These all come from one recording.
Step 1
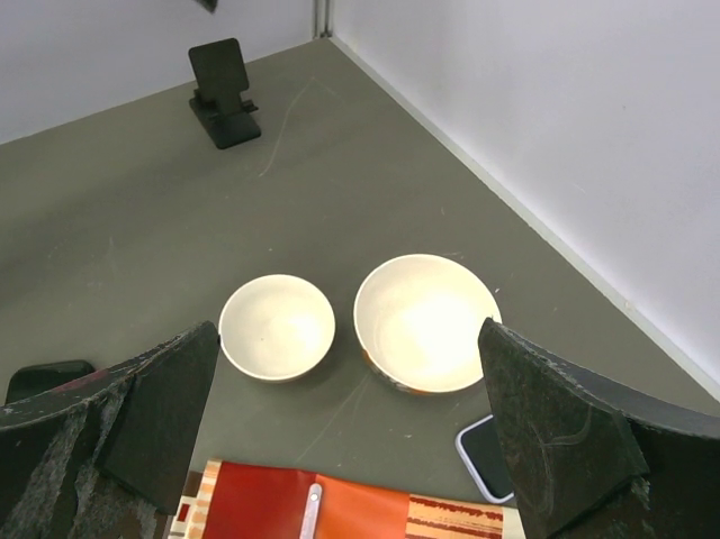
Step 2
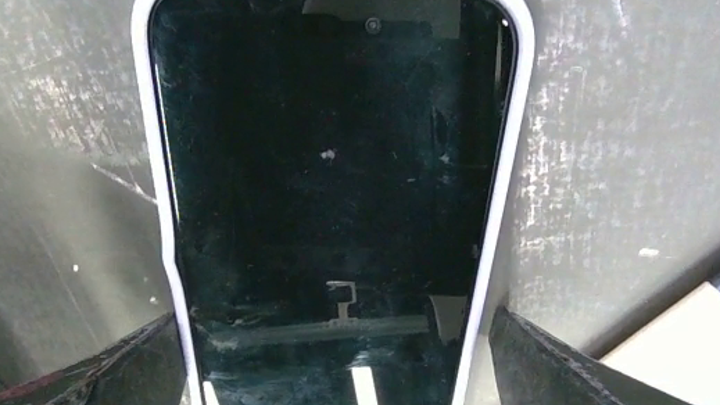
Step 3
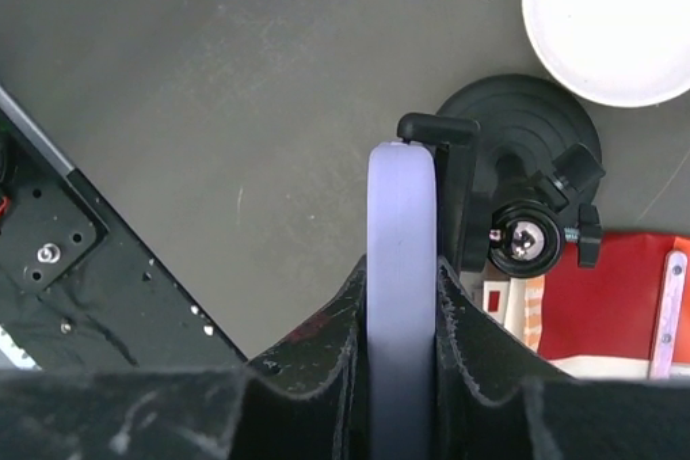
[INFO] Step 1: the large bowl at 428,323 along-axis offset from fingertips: 20.4 cm
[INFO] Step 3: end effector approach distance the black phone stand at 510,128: 16.2 cm
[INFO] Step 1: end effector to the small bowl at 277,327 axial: 19.0 cm
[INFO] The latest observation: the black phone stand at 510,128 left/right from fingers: 5.9 cm right
